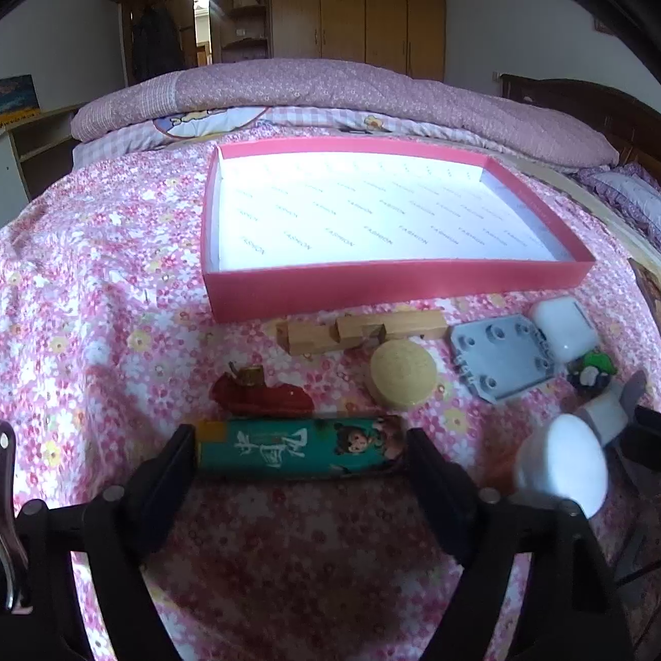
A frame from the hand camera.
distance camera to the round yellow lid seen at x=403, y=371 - 0.124 metres.
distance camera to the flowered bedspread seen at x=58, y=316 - 0.147 metres.
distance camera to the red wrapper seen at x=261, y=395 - 0.121 metres.
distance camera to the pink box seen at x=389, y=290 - 0.146 metres.
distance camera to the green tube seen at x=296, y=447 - 0.106 metres.
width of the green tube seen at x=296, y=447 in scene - 0.022 metres.
